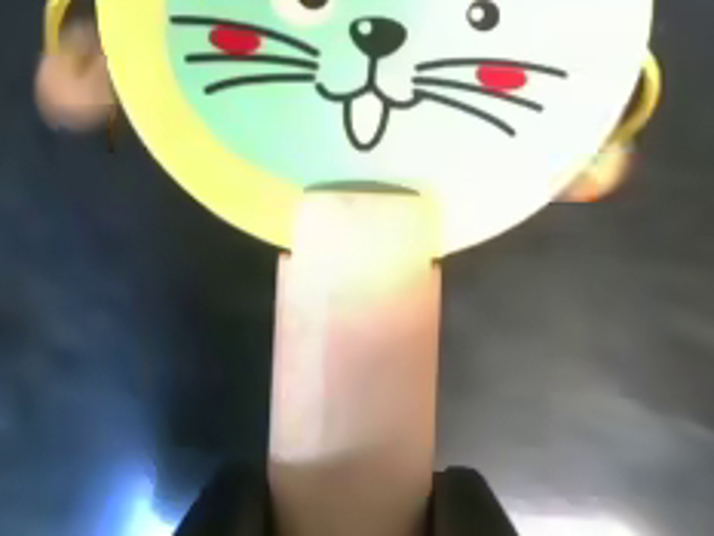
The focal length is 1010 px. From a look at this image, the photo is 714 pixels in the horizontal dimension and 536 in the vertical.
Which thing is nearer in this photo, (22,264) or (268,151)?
(268,151)

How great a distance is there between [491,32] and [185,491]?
0.144 meters

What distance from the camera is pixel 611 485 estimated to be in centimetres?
20.3

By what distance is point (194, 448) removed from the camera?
0.198 m

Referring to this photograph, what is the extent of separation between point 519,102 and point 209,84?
0.024 metres

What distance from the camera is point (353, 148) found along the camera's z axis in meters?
0.076

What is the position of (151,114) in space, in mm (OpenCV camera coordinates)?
(-16, -12, 78)

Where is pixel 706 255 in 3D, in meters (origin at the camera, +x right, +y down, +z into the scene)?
(0.070, -0.003, 0.204)

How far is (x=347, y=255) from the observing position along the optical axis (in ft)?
0.252

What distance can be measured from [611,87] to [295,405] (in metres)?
0.034

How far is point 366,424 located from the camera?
0.078 meters

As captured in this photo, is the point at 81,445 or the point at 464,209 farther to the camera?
the point at 81,445

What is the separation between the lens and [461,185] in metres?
0.078

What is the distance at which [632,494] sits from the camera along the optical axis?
0.667 ft

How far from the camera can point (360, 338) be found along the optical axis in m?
0.077

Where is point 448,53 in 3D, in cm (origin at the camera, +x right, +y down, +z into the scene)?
(0.7, -1.6, 7.5)

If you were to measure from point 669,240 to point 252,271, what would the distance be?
8.4 centimetres

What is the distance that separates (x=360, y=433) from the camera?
0.255ft
